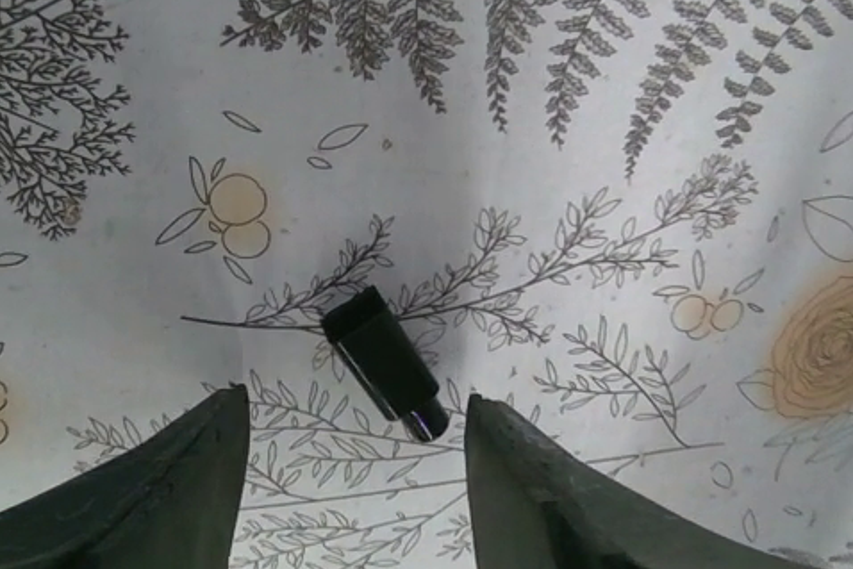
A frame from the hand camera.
Q1. By how much, and which way, is the black pen cap off to the side of the gripper? (in centimeters) Positive means left.
A1. -0.3

Q2. How far in front of the tool tip does the black pen cap sit along the tool axis, ignoring sideways offset? (in centimeters)
A2. 0.9

